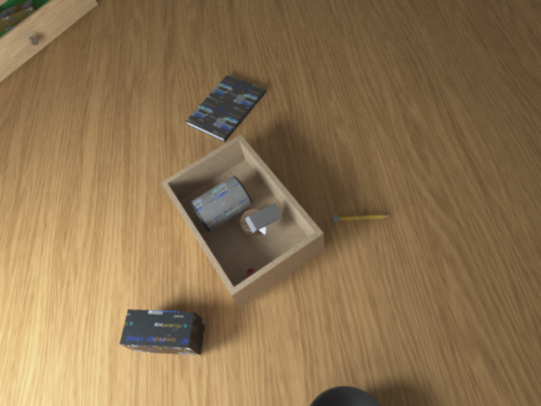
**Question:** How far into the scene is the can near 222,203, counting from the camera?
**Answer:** 83.2 cm

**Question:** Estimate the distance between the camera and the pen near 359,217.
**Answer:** 84.1 cm

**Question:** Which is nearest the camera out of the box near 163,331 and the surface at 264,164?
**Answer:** the box near 163,331

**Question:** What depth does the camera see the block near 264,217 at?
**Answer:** 79.6 cm

